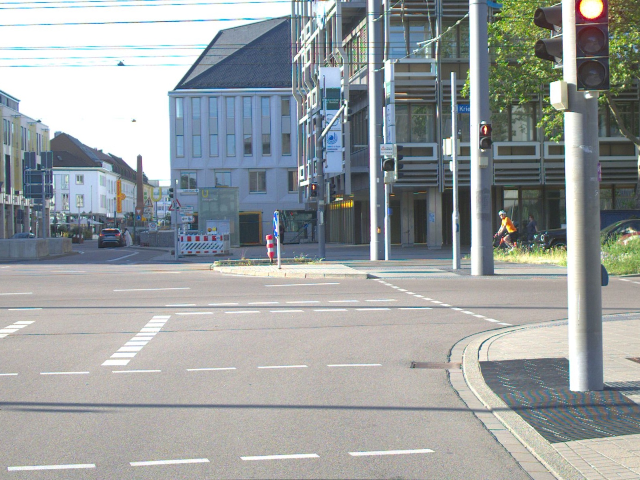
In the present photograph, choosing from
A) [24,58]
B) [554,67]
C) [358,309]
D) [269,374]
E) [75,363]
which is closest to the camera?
[269,374]

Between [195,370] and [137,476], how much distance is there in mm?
5354

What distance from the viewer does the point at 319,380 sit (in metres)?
12.6

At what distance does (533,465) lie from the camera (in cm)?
834

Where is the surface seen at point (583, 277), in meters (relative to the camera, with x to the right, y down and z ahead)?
(5.47, 0.78, 28.52)

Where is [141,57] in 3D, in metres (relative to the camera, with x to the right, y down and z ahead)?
(-4.80, -4.88, 36.82)

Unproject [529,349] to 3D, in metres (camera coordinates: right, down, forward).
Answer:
(2.30, 1.19, 15.04)

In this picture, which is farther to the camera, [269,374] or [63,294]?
[63,294]

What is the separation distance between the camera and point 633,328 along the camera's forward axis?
17489 mm

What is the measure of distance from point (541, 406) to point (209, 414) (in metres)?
2.67

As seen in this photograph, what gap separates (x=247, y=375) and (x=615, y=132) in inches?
2279

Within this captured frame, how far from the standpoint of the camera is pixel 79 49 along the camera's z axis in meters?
33.6

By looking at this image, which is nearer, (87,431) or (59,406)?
(87,431)

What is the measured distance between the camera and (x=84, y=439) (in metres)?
9.25

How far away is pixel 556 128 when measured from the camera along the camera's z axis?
218 ft

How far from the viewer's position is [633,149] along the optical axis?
67734 mm

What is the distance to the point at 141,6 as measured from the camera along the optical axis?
34.1 metres

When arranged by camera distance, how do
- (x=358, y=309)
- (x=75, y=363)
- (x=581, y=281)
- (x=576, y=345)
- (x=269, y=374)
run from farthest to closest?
1. (x=581, y=281)
2. (x=358, y=309)
3. (x=576, y=345)
4. (x=75, y=363)
5. (x=269, y=374)

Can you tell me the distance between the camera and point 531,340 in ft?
52.9

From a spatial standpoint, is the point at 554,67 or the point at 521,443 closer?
the point at 521,443

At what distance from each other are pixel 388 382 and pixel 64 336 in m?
6.14

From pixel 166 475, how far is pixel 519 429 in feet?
9.50

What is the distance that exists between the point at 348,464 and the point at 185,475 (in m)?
1.06
